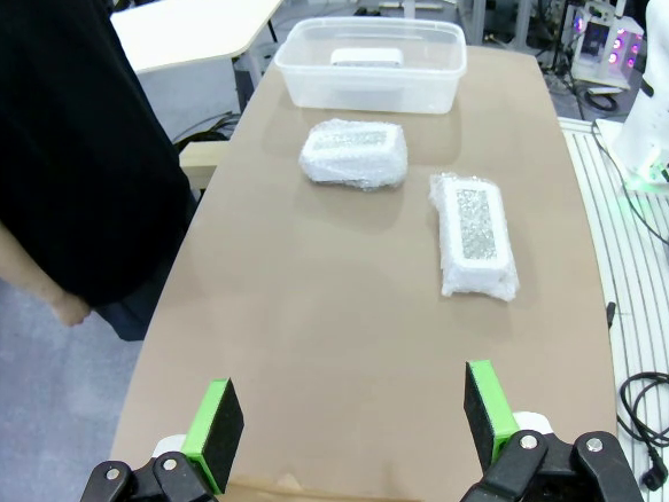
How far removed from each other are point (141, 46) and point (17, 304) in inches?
58.54

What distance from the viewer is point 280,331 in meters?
0.497

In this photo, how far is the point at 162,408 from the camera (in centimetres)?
45.1

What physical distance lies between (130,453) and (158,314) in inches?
7.46

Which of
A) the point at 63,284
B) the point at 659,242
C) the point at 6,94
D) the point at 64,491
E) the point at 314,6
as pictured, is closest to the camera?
the point at 6,94

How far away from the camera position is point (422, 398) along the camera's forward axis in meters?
0.434

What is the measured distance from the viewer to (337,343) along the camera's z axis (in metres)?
0.482

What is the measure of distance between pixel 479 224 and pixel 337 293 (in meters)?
0.196

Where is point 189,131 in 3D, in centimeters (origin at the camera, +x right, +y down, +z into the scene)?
(-83.2, -69.1, 224.1)

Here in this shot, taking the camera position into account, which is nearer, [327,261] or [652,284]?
[327,261]

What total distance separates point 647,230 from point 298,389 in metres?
0.744

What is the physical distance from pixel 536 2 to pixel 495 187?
2388mm

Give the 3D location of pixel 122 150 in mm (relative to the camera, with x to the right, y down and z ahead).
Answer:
(-328, -156, 576)

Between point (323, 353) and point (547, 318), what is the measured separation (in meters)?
0.282

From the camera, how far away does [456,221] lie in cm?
49.7

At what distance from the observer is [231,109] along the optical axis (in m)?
2.299

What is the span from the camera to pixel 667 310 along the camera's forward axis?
0.579 meters

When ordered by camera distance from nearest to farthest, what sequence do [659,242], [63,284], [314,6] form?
[63,284]
[659,242]
[314,6]

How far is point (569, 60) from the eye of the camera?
2101 mm

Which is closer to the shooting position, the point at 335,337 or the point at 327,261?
the point at 335,337

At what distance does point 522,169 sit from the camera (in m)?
0.615

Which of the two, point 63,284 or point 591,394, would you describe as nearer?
point 591,394

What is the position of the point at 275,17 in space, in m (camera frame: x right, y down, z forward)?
(-0.480, -1.884, 2.990)
